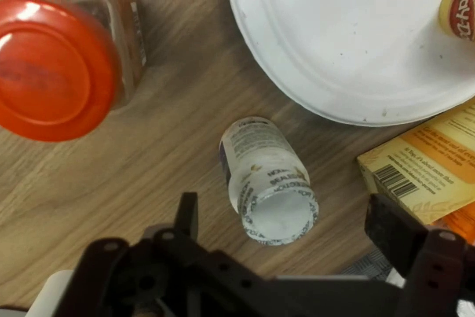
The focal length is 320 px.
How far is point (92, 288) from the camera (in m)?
0.089
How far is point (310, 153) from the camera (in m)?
0.244
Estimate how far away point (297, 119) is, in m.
0.229
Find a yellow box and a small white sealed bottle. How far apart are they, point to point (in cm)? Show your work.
Yellow box: pixel (440, 154), depth ≈ 20.8 cm
Small white sealed bottle: pixel (267, 163), depth ≈ 16.7 cm
Offset in the image plane ≈ 11.8 cm
Depth offset = 20.8 - 16.7 = 4.1 cm
Distance = √(offset in the image plane² + depth offset²) = √(11.8² + 4.1²) = 12.5 cm
